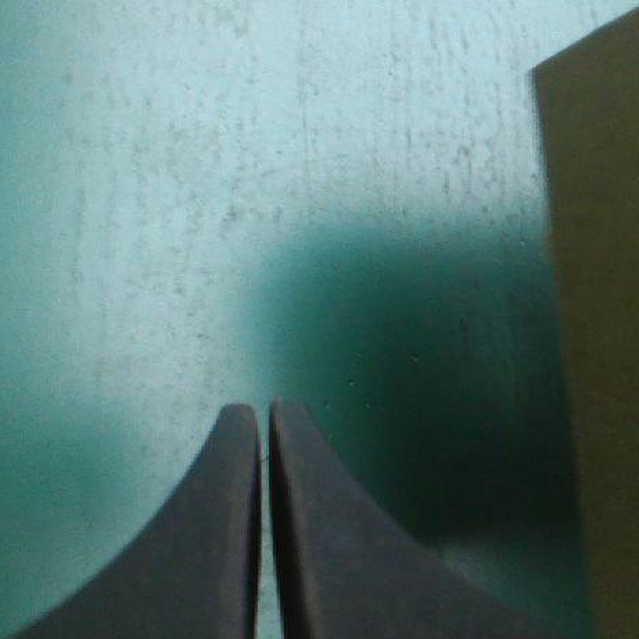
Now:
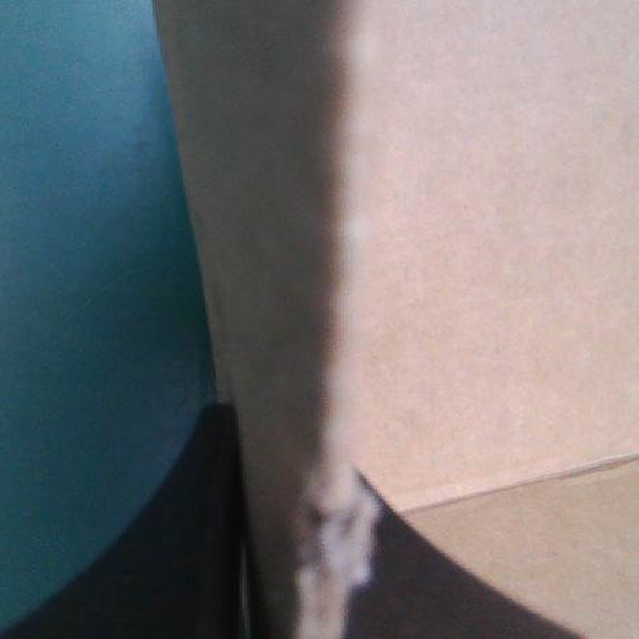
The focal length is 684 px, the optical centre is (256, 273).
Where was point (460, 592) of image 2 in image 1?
on the gripper
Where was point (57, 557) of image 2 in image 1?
out of view
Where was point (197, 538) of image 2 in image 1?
on the gripper
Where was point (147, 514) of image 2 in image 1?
on the gripper
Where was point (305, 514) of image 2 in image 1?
on the gripper
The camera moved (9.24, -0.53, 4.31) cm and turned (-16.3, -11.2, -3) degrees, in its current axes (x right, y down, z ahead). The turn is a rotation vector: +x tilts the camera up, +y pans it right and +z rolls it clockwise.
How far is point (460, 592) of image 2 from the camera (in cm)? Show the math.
Match in image 1: it moves with the camera, so can't triangulate
Estimated depth ≈ 6.4 cm
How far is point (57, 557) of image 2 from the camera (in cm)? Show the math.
Match in image 1: out of view, so can't triangulate
Estimated depth ≈ 23.8 cm
